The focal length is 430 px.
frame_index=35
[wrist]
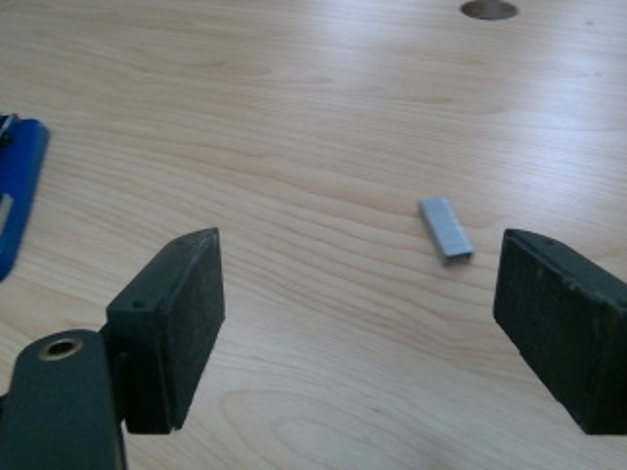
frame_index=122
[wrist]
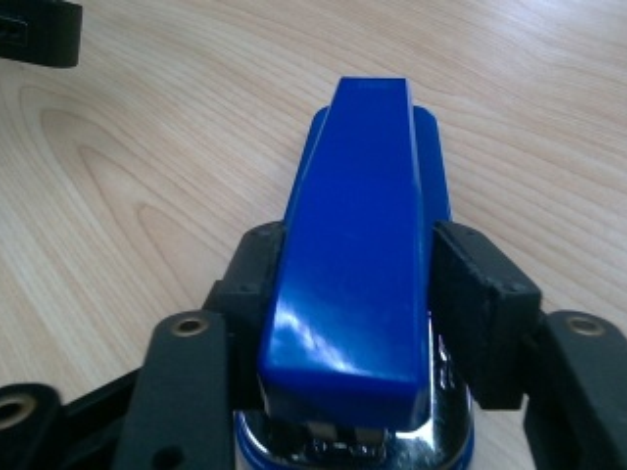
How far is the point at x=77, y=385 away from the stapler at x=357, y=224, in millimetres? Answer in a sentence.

The 3D distance between the point at x=77, y=385 and the stapler at x=357, y=224 comes to 96 millimetres.

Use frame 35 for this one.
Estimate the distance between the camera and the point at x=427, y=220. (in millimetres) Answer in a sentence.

The range from the camera to the point at x=427, y=220 is 194 millimetres.

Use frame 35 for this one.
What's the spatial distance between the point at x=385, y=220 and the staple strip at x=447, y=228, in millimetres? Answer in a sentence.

The staple strip at x=447, y=228 lies at a distance from the point at x=385, y=220 of about 31 millimetres.

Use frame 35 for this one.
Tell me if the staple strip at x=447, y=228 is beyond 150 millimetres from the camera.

Yes.

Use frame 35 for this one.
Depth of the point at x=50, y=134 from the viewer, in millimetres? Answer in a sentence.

The point at x=50, y=134 sits 284 millimetres from the camera.

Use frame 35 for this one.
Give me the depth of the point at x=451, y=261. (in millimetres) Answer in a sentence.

Looking through the camera, the point at x=451, y=261 is about 186 millimetres away.

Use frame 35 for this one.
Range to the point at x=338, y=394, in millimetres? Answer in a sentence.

The distance from the camera to the point at x=338, y=394 is 150 millimetres.

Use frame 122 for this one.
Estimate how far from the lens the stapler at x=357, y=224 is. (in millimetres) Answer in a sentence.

From the lens, the stapler at x=357, y=224 is about 83 millimetres away.

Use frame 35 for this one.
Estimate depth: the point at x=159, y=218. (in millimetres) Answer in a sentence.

The point at x=159, y=218 sits 220 millimetres from the camera.

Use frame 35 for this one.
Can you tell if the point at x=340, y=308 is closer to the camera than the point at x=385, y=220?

Yes.

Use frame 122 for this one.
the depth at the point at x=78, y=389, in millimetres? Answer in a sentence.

Seen from the camera, the point at x=78, y=389 lies at a depth of 121 millimetres.

